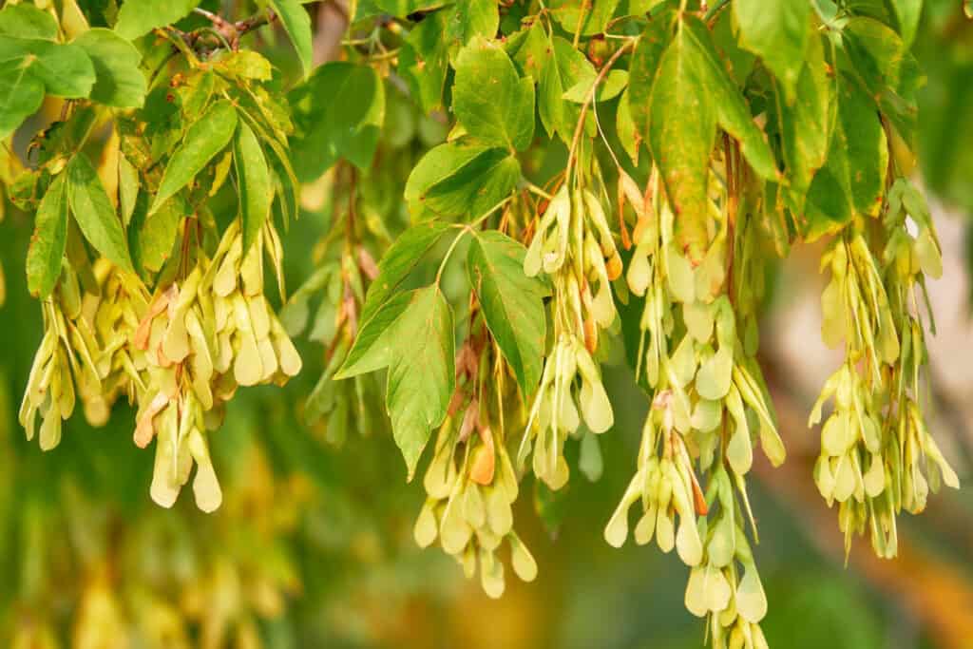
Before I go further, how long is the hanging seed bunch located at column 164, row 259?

17.3 cm

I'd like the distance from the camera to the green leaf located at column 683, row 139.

57.8 cm

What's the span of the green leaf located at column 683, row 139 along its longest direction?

7.9 cm

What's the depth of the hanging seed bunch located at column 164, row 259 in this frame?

66.4 cm

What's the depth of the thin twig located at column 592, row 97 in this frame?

62.2 cm

